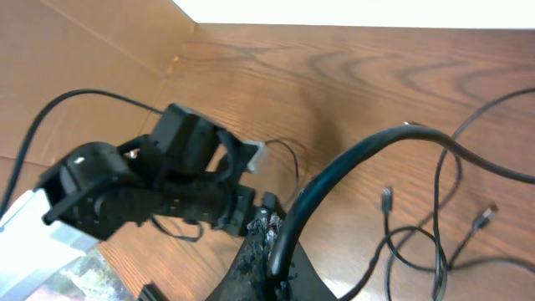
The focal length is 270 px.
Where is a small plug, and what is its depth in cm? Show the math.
Position in the image: (487, 216)
Edge pixels: (473, 230), (496, 207)
Size in pixels = sqrt((496 - 473)^2 + (230 - 207)^2) = 33 px
Real size ≈ 4.4 cm
Depth = focal length * real size / size in pixels = 270 * 4.4 / 33 = 36.0 cm
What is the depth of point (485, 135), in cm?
40.2
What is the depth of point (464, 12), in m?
0.438
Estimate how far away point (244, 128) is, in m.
0.662
